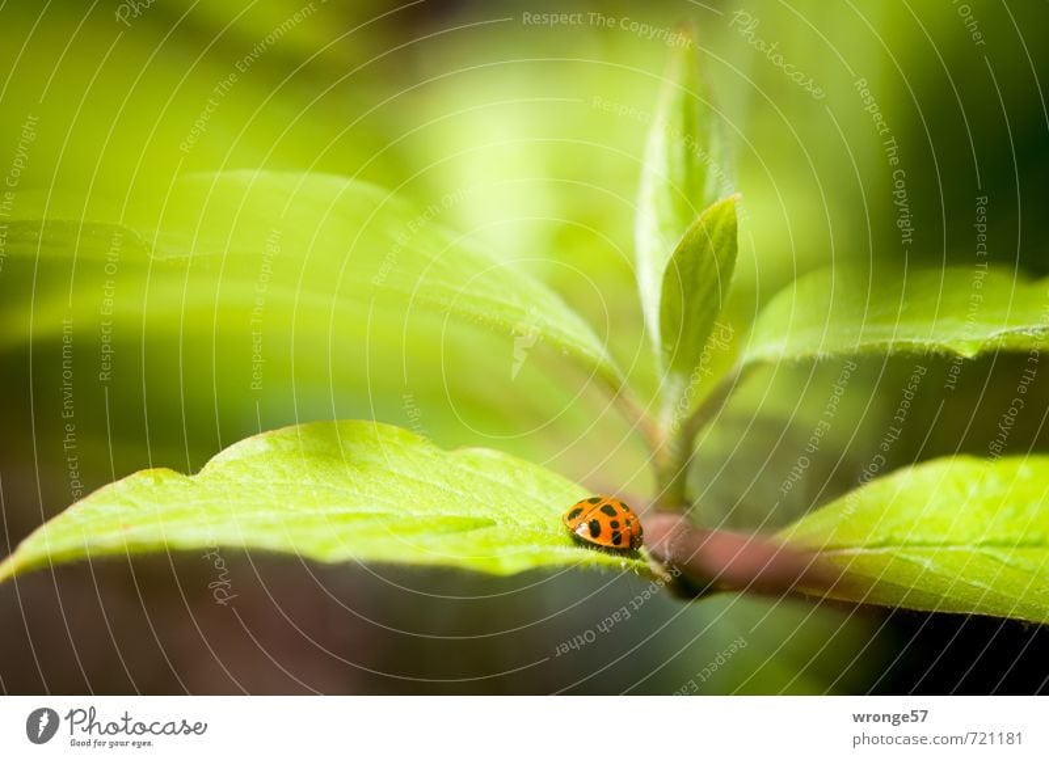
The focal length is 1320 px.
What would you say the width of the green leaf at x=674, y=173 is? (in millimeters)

7 mm

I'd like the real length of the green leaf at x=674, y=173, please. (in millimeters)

26 mm

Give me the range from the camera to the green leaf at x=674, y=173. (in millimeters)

107 mm

